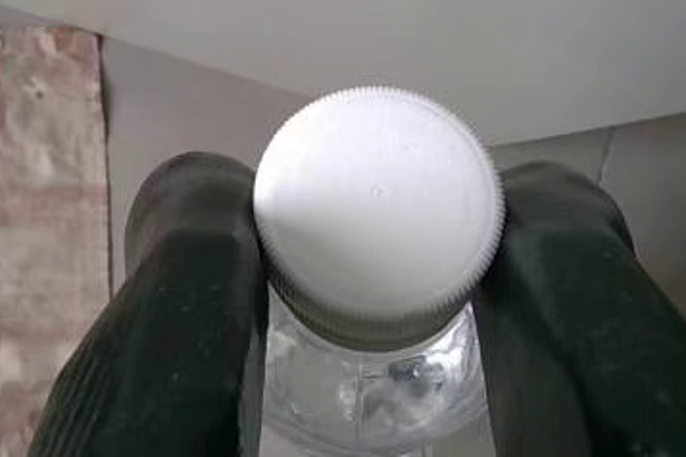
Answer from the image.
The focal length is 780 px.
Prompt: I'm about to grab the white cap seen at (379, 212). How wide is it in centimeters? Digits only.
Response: 2.7

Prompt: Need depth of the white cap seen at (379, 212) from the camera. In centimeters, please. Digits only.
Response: 8.2

